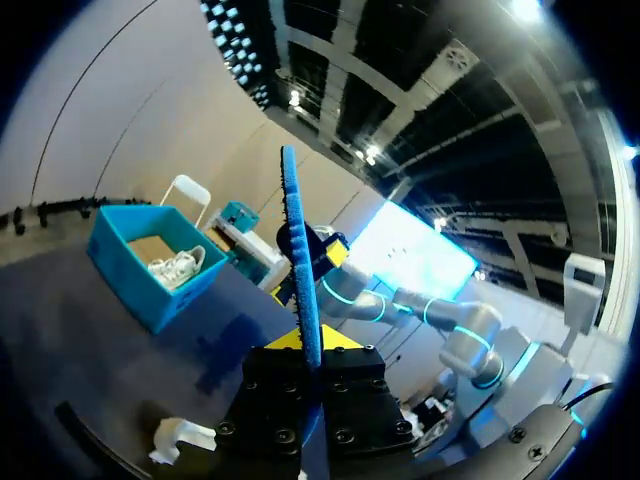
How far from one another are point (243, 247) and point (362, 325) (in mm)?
1544

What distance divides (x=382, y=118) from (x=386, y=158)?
1.597 m

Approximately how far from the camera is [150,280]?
32.3 centimetres

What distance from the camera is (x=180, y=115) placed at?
1.492m

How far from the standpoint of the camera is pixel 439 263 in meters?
1.527

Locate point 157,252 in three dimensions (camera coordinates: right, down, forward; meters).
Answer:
(-0.554, 0.025, 0.580)

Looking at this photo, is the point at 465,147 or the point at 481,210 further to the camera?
the point at 481,210

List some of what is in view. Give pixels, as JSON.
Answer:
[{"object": "insole", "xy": [297, 241]}]

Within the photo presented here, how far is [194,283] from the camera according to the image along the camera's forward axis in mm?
444

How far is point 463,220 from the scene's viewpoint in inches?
209.75

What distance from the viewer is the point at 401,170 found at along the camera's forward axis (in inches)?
231.45

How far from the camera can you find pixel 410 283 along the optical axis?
5.319 ft

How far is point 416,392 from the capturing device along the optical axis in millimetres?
2169

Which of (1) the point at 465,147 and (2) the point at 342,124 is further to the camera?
(2) the point at 342,124

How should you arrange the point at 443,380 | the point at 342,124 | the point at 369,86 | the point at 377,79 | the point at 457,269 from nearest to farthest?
the point at 457,269, the point at 443,380, the point at 377,79, the point at 369,86, the point at 342,124

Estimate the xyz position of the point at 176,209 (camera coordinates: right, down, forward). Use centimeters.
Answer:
(-52.0, -13.2, 64.7)

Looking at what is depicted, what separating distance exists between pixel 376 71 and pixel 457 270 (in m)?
4.260

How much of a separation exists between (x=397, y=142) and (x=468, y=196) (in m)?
2.444
